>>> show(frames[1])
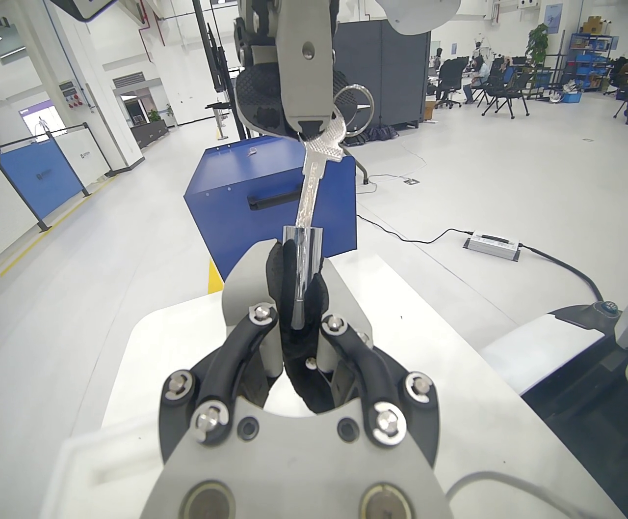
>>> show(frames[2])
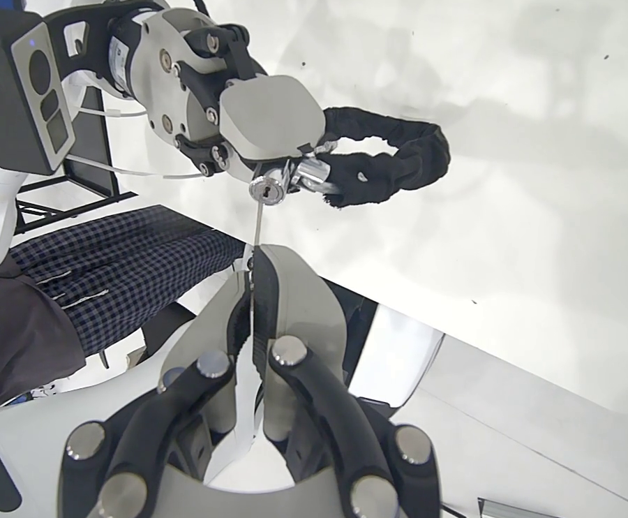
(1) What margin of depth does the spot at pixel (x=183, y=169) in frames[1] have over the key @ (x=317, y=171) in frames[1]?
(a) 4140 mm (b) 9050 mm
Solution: (a)
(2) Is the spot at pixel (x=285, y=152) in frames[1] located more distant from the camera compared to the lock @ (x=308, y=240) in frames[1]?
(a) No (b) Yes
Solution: (b)
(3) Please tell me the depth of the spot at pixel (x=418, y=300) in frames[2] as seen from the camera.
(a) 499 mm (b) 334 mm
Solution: (a)
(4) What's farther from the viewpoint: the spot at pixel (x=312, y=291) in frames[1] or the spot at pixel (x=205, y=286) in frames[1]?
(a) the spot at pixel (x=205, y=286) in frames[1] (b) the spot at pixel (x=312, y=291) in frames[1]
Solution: (a)
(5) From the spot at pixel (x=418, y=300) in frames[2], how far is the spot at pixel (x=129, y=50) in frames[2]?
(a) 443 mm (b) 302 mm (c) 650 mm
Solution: (a)
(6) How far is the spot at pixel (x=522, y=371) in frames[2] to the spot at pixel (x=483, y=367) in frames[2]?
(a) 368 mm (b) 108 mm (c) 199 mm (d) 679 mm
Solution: (b)
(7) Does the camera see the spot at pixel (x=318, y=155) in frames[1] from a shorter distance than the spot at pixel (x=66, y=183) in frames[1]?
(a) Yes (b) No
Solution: (a)
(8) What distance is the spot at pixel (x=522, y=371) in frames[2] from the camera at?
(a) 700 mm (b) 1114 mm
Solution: (b)
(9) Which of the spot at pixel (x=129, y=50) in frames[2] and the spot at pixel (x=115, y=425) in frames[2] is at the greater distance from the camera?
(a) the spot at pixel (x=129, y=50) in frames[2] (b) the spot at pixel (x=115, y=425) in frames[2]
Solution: (a)
